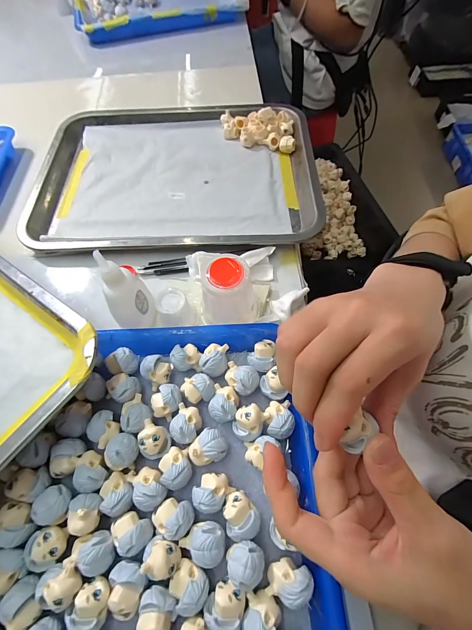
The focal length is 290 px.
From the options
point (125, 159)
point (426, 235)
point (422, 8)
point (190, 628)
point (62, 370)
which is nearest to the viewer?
point (190, 628)

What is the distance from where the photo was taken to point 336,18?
677mm

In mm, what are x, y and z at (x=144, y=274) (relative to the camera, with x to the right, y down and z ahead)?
(-102, -43, 319)

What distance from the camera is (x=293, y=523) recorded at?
5.76 inches

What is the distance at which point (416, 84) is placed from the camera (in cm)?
182.2

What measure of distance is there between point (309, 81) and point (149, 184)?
0.733m

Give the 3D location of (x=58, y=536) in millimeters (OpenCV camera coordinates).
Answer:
(-119, 149, 185)

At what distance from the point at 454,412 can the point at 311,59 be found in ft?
3.173

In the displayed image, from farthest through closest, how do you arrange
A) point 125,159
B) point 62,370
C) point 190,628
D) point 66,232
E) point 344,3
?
point 344,3 > point 125,159 > point 66,232 > point 62,370 > point 190,628

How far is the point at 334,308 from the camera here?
0.164m

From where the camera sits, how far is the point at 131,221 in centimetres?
36.1

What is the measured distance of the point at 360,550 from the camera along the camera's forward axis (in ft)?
0.445

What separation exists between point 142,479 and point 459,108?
2234mm

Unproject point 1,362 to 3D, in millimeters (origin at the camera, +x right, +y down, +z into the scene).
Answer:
(-191, 39, 231)

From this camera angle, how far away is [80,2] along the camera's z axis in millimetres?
610

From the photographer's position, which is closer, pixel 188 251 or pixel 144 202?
pixel 188 251

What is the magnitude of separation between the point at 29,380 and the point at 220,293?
6.38 inches

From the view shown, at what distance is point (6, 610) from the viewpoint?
163 mm

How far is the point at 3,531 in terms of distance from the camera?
183 mm

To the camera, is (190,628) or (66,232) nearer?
(190,628)

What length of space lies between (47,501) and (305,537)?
17.2 centimetres

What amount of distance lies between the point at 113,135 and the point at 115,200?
0.130 m

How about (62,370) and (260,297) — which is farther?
(260,297)
